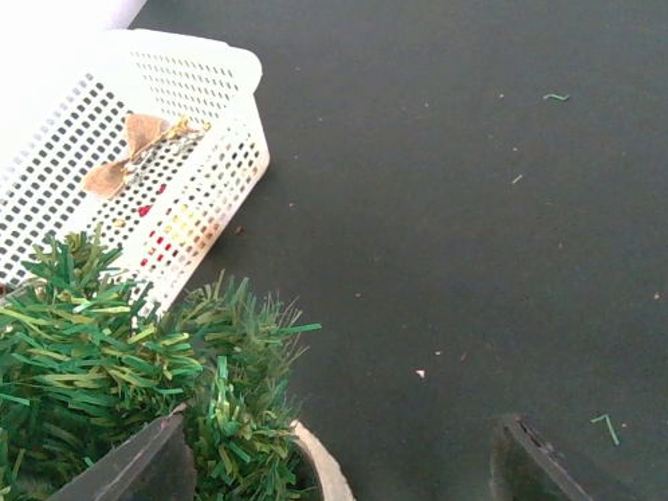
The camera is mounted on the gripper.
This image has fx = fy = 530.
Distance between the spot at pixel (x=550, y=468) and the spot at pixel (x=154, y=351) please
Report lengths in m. 0.128
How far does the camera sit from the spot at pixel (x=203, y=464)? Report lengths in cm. 16.0
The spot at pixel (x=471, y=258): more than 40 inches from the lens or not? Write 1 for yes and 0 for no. 0
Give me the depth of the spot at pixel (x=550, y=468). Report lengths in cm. 7.0
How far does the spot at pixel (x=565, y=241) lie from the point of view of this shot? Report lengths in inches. 14.3
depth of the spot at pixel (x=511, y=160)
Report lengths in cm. 41.1
